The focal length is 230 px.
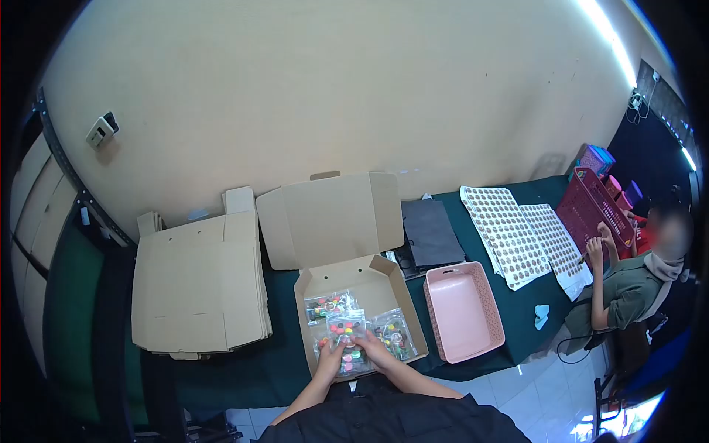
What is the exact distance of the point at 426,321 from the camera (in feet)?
2.202

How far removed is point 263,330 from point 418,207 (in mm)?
704

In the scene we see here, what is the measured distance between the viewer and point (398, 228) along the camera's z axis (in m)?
0.800

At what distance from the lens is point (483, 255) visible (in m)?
0.794

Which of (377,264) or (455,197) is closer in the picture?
(377,264)

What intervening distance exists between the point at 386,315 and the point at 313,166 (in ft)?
1.752

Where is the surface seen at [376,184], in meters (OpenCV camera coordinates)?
(0.062, -0.140, 0.781)

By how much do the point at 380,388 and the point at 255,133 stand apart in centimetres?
82.1

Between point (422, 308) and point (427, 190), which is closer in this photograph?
point (422, 308)

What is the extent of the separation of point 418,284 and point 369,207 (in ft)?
1.062

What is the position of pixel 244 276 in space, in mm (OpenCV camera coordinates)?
(-287, 131, 507)

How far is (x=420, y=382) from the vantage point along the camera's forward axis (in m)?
0.385

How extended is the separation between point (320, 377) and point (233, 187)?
0.610 m

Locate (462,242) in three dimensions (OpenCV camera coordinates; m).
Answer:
(0.415, 0.071, 0.831)

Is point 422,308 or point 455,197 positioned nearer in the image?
point 422,308

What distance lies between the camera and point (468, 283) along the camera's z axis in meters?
0.751

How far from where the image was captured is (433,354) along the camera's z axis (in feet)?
1.982

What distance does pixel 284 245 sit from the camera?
0.733 m

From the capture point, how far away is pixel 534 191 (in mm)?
1066

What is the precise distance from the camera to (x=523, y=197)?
1.029 metres

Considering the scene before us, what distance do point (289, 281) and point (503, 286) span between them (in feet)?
2.600
